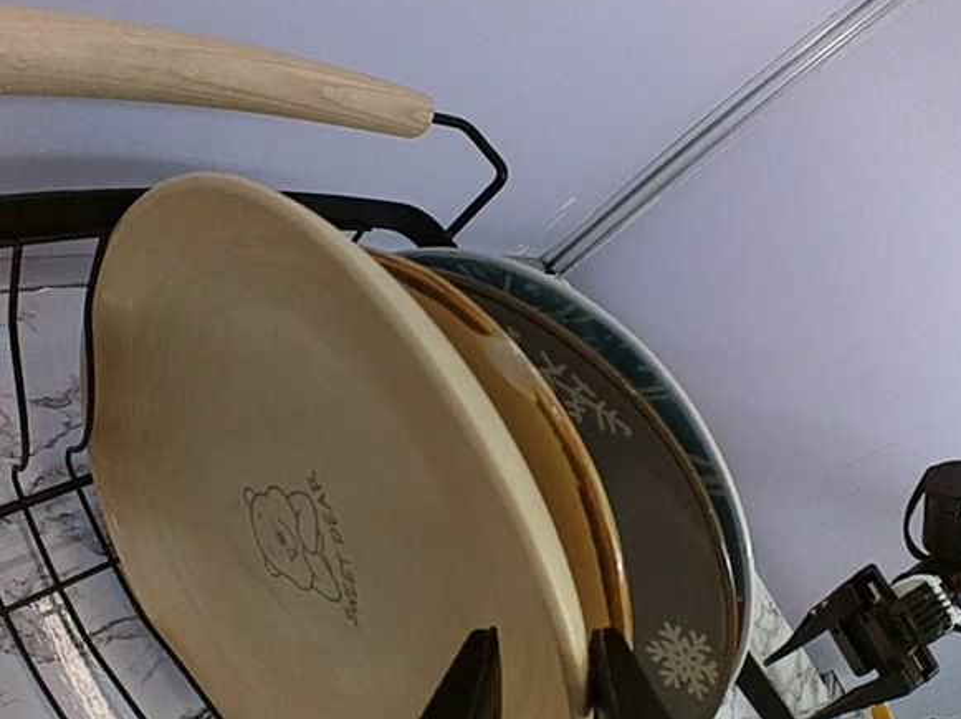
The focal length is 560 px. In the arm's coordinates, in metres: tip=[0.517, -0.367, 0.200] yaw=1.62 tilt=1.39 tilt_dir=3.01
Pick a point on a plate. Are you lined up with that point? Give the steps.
Plate: pixel (549, 442)
Where the gripper would land if lowered vertically: (367, 710)
Error right in the image ≈ -0.018 m (measured in the arm's xy plane; from this camera angle, the point appears right of the landing spot)
Error up in the image ≈ 0.028 m
Image right, in the arm's axes = (cos(yaw), sin(yaw)) = (cos(1.62), sin(1.62)) = (-0.049, 0.999)
Image up, in the arm's axes = (-sin(yaw), cos(yaw)) = (-0.999, -0.049)
Move = error right * image right + error up * image up = -0.018 * (-0.049, 0.999) + 0.028 * (-0.999, -0.049) = (-0.027, -0.019) m
Goal = tip + move = (0.517, -0.367) + (-0.027, -0.019) = (0.490, -0.386) m
Length of the move = sqrt((-0.027)^2 + (-0.019)^2) = 0.033 m
Lined up (within 0.02 m)? 0.033 >= 0.02, so no
